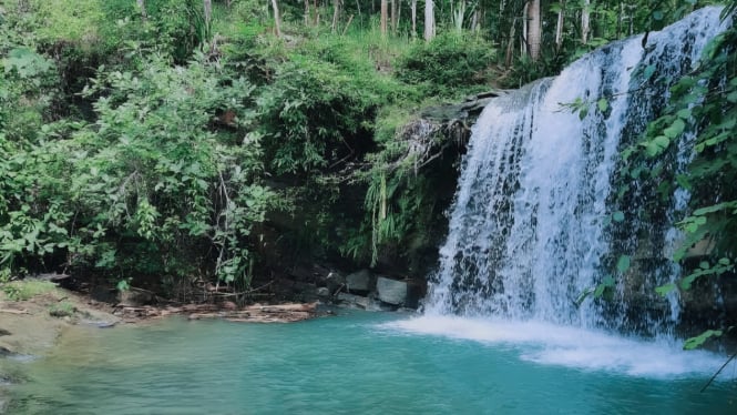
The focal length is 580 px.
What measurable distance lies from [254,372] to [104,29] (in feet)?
31.9

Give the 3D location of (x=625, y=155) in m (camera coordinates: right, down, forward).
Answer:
(1.13, -0.23, 2.55)

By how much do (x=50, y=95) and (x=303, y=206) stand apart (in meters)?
5.33

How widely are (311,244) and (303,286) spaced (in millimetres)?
816

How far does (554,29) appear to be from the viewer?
61.6ft

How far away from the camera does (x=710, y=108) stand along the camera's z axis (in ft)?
7.84

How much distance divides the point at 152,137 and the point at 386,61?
22.4ft

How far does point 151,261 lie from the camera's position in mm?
9695

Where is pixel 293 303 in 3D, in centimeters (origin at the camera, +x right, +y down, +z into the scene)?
(-132, 168, 1014)

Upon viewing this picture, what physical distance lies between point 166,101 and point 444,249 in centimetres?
526

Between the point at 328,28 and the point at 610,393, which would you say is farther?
the point at 328,28

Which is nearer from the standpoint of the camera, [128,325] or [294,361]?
[294,361]

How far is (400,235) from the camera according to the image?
10164 millimetres

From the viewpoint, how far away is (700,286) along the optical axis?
23.6 feet

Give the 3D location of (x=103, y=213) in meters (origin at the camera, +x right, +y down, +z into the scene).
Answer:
(-4.06, 0.09, 8.86)

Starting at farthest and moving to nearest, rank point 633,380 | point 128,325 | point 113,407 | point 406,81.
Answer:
1. point 406,81
2. point 128,325
3. point 633,380
4. point 113,407

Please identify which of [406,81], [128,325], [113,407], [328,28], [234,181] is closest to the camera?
[113,407]

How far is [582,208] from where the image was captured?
8469 mm

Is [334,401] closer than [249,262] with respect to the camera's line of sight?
Yes

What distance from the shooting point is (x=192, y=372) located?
5617 mm

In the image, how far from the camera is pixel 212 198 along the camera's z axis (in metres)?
10.4

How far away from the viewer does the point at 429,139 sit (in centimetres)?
969

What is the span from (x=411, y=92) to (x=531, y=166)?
3172 millimetres
